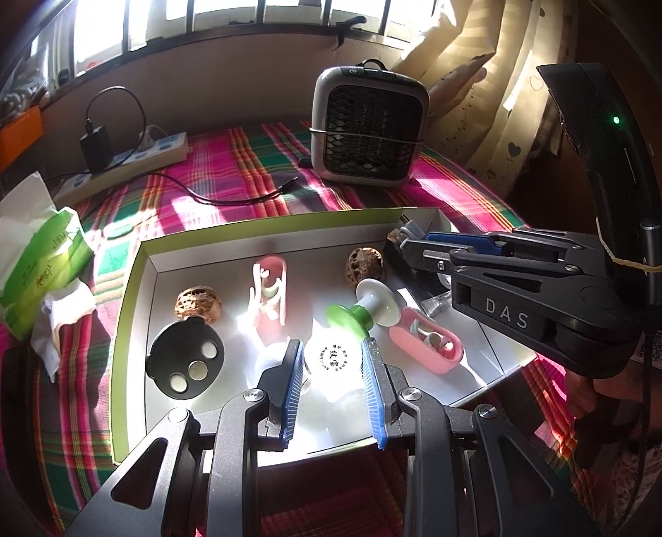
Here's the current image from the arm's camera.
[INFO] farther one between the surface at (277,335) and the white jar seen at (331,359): The surface at (277,335).
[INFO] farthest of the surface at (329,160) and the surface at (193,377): The surface at (329,160).
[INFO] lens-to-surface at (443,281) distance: 164 mm.
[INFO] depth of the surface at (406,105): 195 mm.
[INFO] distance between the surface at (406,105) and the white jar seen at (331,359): 232 mm.
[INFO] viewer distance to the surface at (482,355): 154 mm.
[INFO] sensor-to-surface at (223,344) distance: 142 mm.
